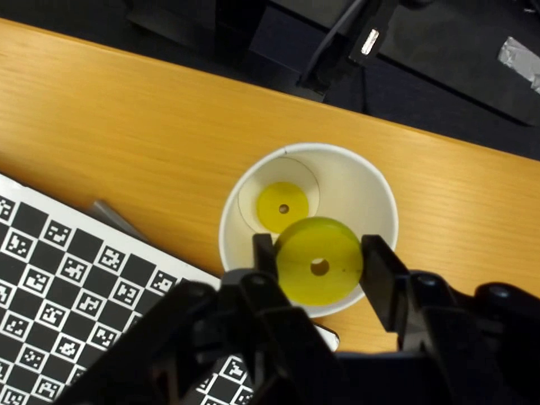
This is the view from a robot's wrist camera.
- What is the distance between the camera and the yellow disc at pixel [315, 289] in inches? Number only.
= 6.6
- From the camera, how far is the spot at pixel [174, 76] in inches? Number only.
= 11.2
- Estimate depth: the spot at pixel [103, 139]. Give it in inches. Number only.
= 11.3
- is the spot at pixel [193, 224] closer than 30 inches to the camera
= Yes
- Out of the spot at pixel [284, 218] and the spot at pixel [261, 328], which is closer in?
= spot at pixel [261, 328]
- From this vantage point, how far off is the spot at pixel [340, 262] in inches? Number only.
= 6.5
- Does the spot at pixel [49, 373] fall at a range of less than 20 inches from the camera?
= Yes
- How far are the spot at pixel [261, 328] and the yellow disc at pixel [315, 289] from each other in inches? Number only.
= 2.9
